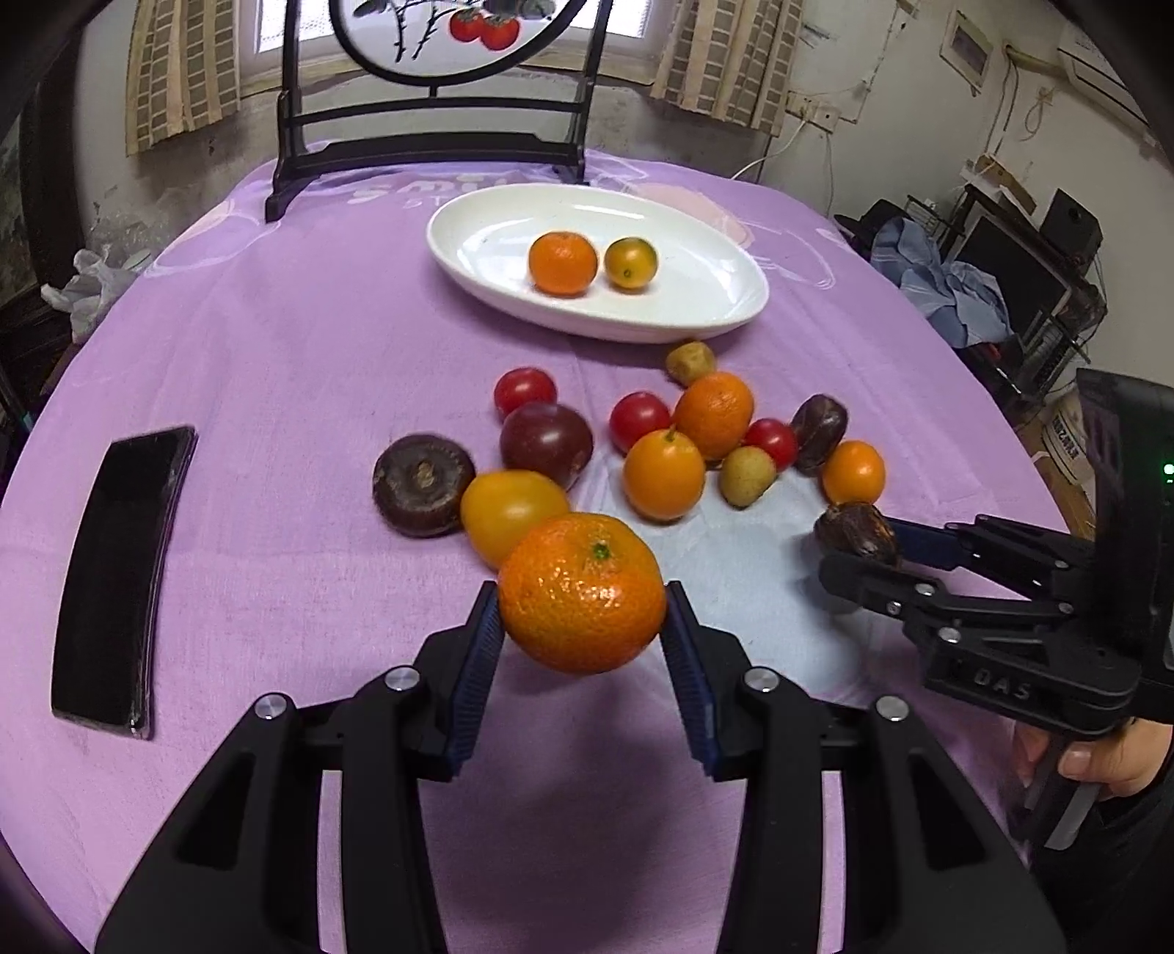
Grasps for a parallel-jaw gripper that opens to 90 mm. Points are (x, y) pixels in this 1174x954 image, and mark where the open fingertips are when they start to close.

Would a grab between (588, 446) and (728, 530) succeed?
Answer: Yes

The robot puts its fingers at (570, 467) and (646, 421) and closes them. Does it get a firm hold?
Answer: No

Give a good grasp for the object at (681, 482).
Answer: [[608, 454], [709, 520]]

